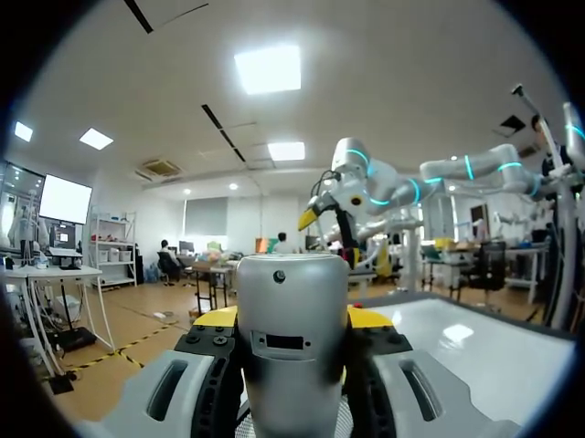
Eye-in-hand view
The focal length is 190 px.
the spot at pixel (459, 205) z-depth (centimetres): 407
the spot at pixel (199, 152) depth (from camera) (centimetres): 300
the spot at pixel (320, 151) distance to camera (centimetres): 330
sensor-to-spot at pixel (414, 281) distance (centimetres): 200
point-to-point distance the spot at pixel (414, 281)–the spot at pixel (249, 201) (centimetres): 432
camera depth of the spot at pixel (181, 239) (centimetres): 501
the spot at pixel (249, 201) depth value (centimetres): 508
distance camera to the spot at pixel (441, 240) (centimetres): 393
